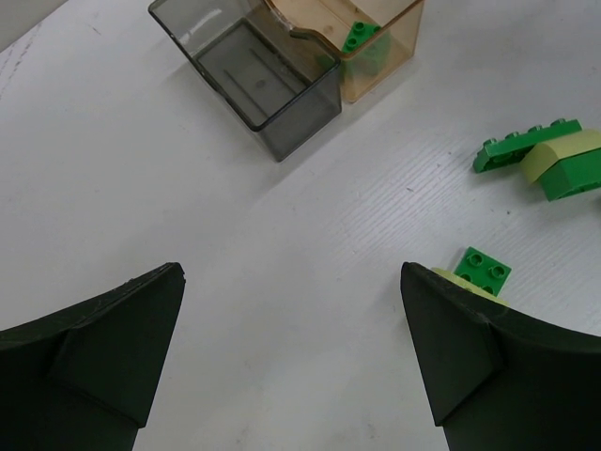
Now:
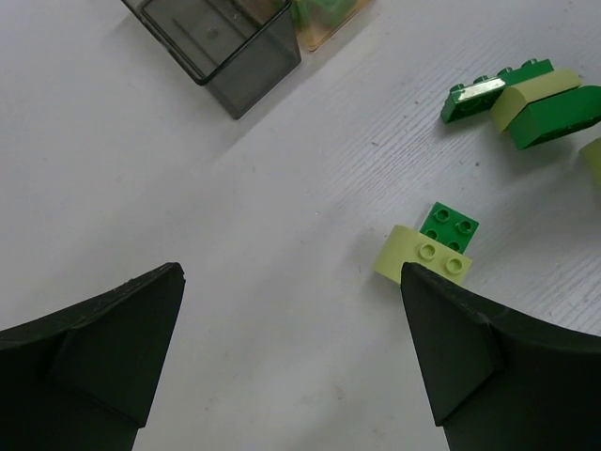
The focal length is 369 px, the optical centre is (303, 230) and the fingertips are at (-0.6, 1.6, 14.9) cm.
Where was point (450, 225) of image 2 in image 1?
[483, 270]
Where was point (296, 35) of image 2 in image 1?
[339, 88]
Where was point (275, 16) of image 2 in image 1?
[324, 74]
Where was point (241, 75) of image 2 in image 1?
[289, 124]
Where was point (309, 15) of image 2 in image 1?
[354, 70]
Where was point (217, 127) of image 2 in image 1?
[260, 168]
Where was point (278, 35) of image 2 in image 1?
[323, 89]
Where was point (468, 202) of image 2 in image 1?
[499, 248]
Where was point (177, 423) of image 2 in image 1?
out of view
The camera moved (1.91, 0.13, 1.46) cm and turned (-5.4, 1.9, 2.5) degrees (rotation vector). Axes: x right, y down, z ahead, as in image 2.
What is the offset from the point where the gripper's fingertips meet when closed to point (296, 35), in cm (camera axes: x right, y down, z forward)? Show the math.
Match in image 1: (339, 88)
Lens distortion: small
With the camera's turn undone = (339, 88) rotated by (5.4, -1.9, -2.5) degrees = (321, 46)
Parallax in x = 321 - 296 = 25 px
Pixels from centre = 321 - 303 = 18 px
Depth = (focal length * move right - pixels from centre * move ahead) / parallax = (369 * 1.91 - 18 * 1.46) / 25 = (704.79 - 26.28) / 25 = 678.51 / 25 = 27.1 cm
Right of the camera: about -0.5 cm
Down from the camera: about -14.5 cm
From the fingertips = (right, down, depth) - fingertips = (-0.5, -14.5, 27.1) - (-0.6, 1.6, 14.9) = (0.1, -16.1, 12.2) cm
Between the fingers? no
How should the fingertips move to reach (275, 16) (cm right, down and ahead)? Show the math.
Match in image 1: (324, 74)
Lens distortion: small
With the camera's turn undone = (324, 74) rotated by (5.4, -1.9, -2.5) degrees = (305, 31)
Parallax in x = 305 - 275 = 30 px
Pixels from centre = 305 - 303 = 2 px
Depth = (focal length * move right - pixels from centre * move ahead) / parallax = (369 * 1.91 - 2 * 1.46) / 30 = (704.79 - 2.92) / 30 = 701.87 / 30 = 23.4 cm
Right of the camera: about -1.8 cm
Down from the camera: about -13.8 cm
From the fingertips = (right, down, depth) - fingertips = (-1.8, -13.8, 23.4) - (-0.6, 1.6, 14.9) = (-1.2, -15.4, 8.5) cm
Between the fingers? no
